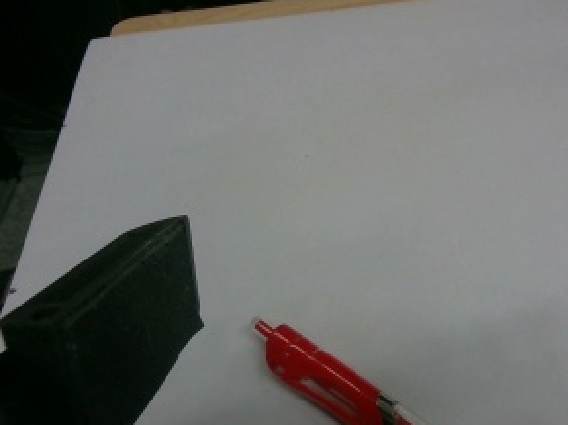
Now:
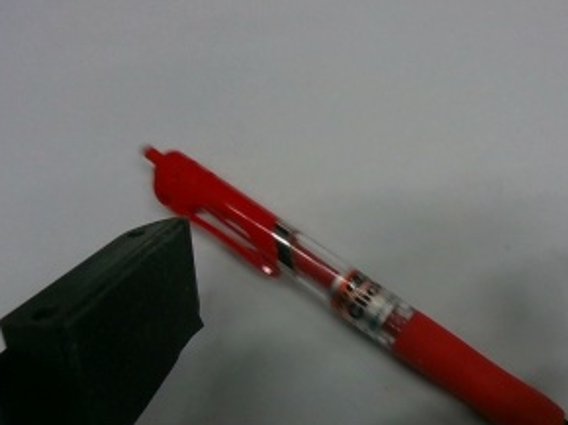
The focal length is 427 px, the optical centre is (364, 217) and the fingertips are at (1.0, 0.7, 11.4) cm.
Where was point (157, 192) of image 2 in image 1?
[269, 363]
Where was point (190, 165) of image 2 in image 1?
[298, 338]
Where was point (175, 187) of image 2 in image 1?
[285, 358]
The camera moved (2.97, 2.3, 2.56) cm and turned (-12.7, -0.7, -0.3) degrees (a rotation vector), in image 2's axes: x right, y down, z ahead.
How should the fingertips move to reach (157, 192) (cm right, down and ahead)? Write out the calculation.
Same point in image 1: (269, 363)
Lens distortion: small
With the camera's turn undone = (269, 363) rotated by (12.7, 0.7, 0.3) degrees = (278, 263)
Parallax in x = 278 - 157 = 121 px
Pixels from centre = 278 - 364 = -86 px
Depth = (focal length * move right - pixels from centre * move ahead) / parallax = (427 * 2.97 - (-86) * 2.56) / 121 = (1268.19 - (-220.16)) / 121 = 1488.35 / 121 = 12.3 cm
Right of the camera = (x - centre x) * depth / focal length = (157 - 364) * 12.3 / 427 = -6.0 cm
Down from the camera = (y - centre y) * depth / focal length = (192 - 217) * 12.3 / 427 = -0.7 cm
From the fingertips = (right, down, depth) - fingertips = (-6.0, -0.7, 12.3) - (1.0, 0.7, 11.4) = (-7.0, -1.4, 0.9) cm
Between the fingers? no
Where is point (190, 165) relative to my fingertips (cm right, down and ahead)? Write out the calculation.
Same point in image 1: (298, 338)
Lens distortion: small
With the camera's turn undone = (298, 338) rotated by (12.7, 0.7, 0.3) degrees = (305, 240)
Parallax in x = 305 - 190 = 115 px
Pixels from centre = 305 - 364 = -59 px
Depth = (focal length * move right - pixels from centre * move ahead) / parallax = (427 * 2.97 - (-59) * 2.56) / 115 = (1268.19 - (-151.04)) / 115 = 1419.23 / 115 = 12.3 cm
Right of the camera = (x - centre x) * depth / focal length = (190 - 364) * 12.3 / 427 = -5.0 cm
Down from the camera = (y - centre y) * depth / focal length = (165 - 217) * 12.3 / 427 = -1.5 cm
From the fingertips = (right, down, depth) - fingertips = (-5.0, -1.5, 12.3) - (1.0, 0.7, 11.4) = (-6.0, -2.2, 0.9) cm
Between the fingers? no
